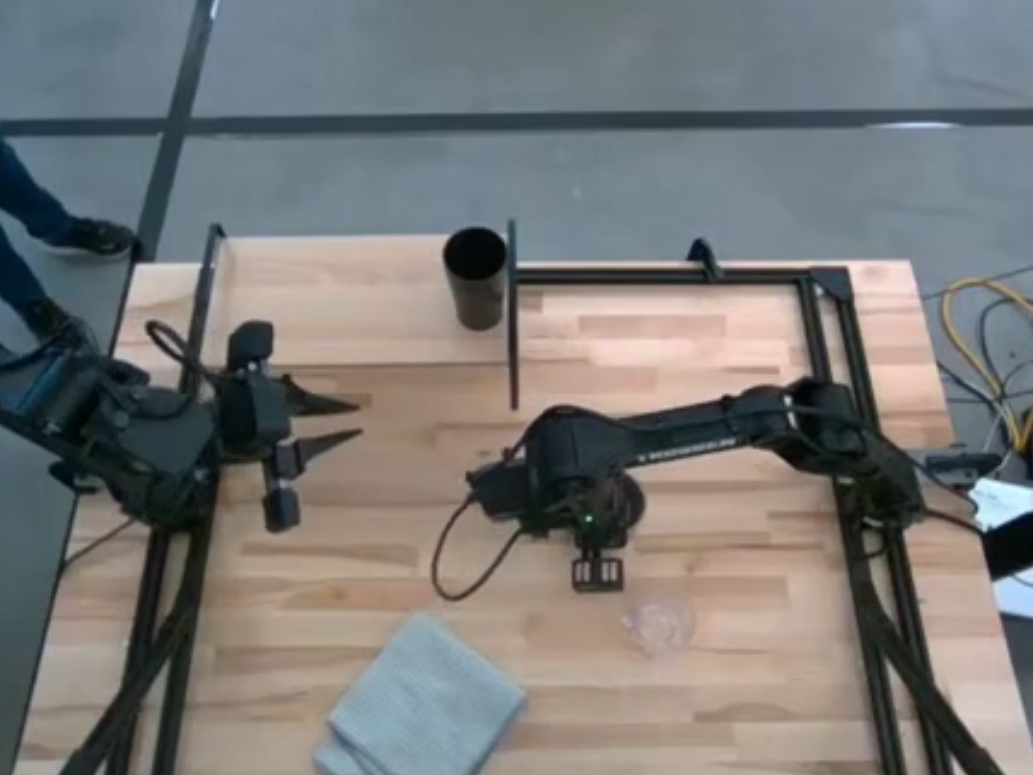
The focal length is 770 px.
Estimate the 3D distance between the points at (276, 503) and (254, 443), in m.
0.06
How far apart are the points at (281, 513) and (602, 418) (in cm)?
29.5
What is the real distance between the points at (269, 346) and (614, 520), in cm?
40.6
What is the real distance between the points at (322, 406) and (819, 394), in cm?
46.2
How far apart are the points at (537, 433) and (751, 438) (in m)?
0.19
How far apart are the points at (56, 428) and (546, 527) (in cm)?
47.9
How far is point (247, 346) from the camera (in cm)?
67.7
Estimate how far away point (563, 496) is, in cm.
70.9
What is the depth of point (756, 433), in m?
0.67
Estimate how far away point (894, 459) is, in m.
0.88
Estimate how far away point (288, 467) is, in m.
0.67
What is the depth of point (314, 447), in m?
0.69
